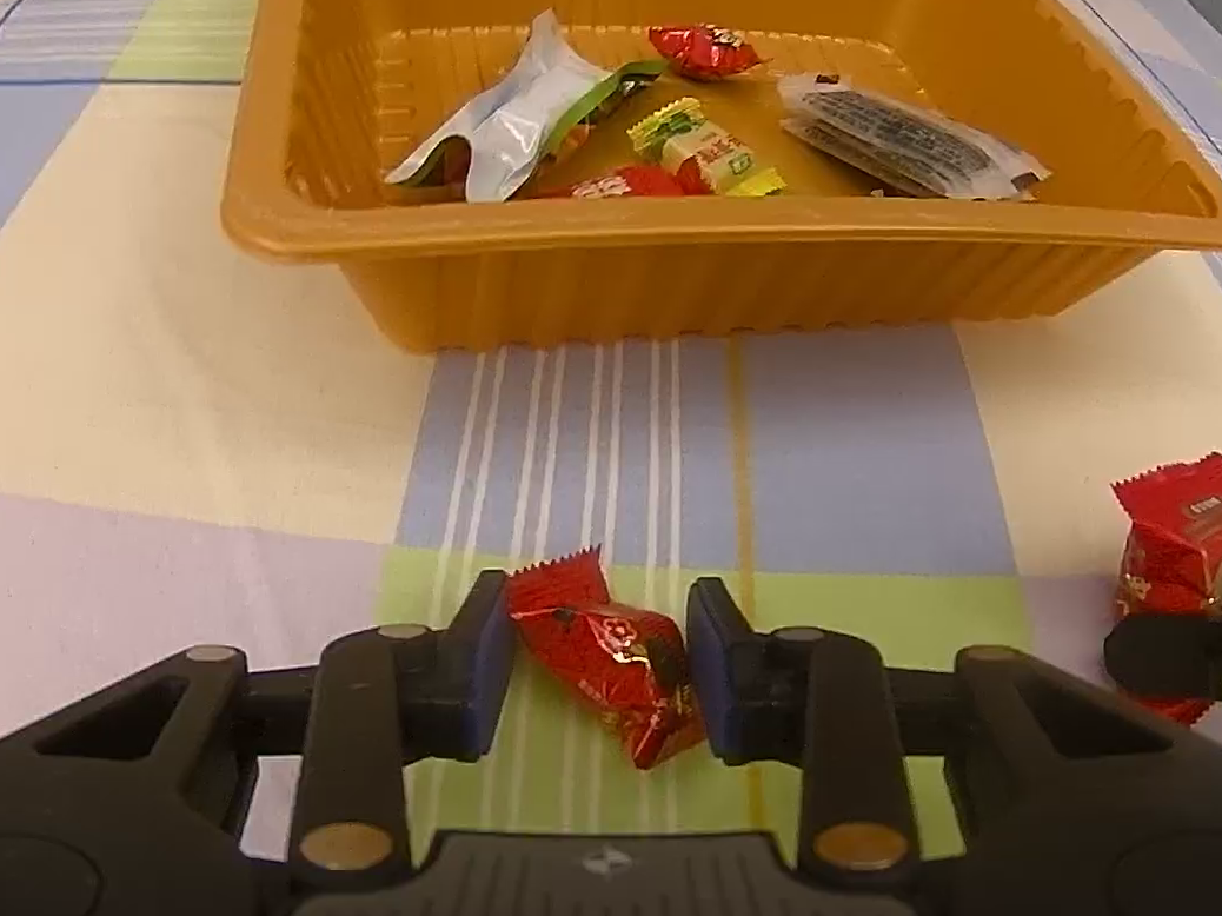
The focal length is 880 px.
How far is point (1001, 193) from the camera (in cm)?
24.0
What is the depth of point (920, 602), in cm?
18.9
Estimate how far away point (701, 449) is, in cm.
20.8
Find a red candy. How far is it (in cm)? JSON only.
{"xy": [624, 658], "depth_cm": 14.4}
